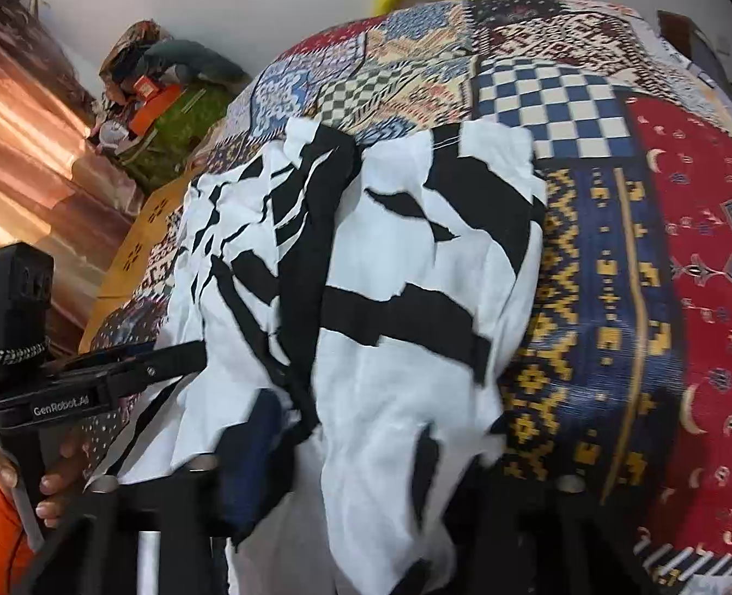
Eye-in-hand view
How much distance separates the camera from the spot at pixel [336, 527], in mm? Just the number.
81
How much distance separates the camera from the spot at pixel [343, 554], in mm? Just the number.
75
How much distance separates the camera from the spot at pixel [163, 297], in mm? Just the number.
348
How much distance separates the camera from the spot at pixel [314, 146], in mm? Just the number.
150
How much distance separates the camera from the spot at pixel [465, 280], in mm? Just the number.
105
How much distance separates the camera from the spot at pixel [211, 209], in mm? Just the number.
194
